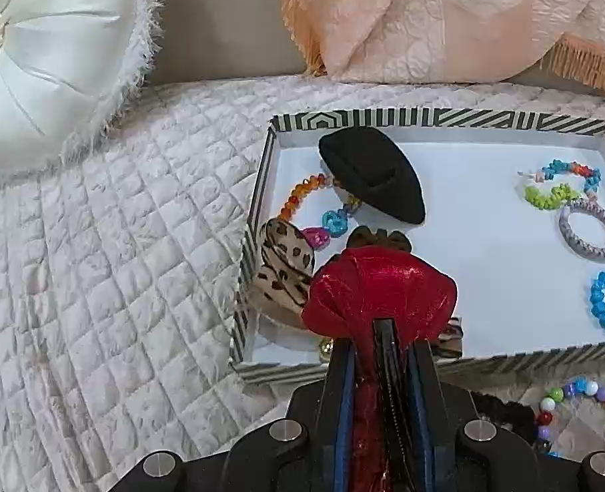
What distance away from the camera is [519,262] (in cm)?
26.7

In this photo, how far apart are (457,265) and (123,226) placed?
28.7cm

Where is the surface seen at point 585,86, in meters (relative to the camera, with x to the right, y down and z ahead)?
(0.333, -0.201, 0.386)

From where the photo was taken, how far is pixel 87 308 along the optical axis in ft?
1.00

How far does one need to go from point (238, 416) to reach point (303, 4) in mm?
386

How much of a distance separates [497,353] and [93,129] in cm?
45.1

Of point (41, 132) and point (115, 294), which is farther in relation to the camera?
point (41, 132)

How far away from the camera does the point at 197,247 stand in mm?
326

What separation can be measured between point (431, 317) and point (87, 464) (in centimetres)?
24.6

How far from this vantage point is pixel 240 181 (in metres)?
0.36

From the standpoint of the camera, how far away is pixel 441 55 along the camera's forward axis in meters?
0.40

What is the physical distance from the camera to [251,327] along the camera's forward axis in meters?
0.26

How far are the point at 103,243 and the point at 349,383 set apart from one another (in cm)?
31.9

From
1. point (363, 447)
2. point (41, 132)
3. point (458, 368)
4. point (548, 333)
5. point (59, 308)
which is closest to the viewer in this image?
point (363, 447)

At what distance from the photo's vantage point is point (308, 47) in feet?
1.46

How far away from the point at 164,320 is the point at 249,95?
11.58 inches

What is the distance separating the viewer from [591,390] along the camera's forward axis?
0.20 metres

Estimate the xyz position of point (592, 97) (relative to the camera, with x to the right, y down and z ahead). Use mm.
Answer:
(348, -191, 391)

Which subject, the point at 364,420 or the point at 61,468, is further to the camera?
the point at 61,468

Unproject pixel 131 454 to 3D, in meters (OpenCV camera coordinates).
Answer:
(-0.115, 0.130, 0.224)

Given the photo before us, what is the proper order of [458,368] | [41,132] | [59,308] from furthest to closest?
[41,132], [59,308], [458,368]

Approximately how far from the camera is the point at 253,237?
0.28m
